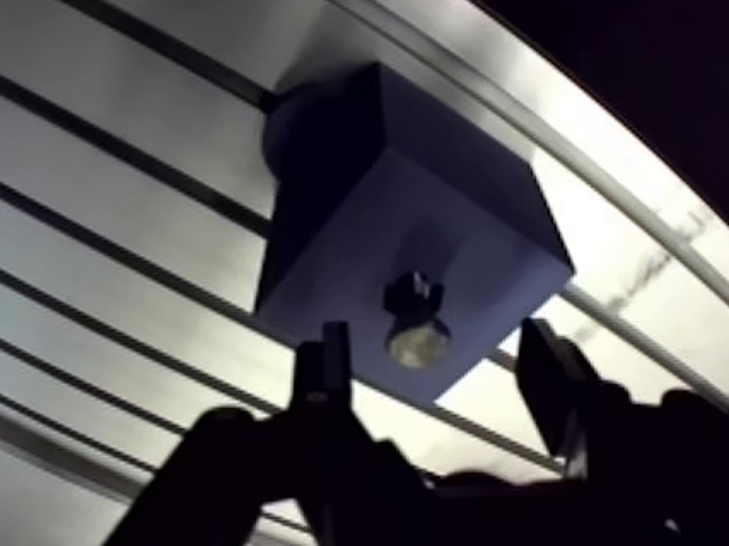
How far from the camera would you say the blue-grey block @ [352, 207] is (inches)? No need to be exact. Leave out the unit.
7

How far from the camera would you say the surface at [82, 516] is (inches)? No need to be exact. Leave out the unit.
16

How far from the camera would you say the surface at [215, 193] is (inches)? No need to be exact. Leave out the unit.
11

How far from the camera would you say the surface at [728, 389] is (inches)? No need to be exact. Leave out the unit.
13

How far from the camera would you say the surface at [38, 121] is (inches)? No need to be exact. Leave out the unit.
9

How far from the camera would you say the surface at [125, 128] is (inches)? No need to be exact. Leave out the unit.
10

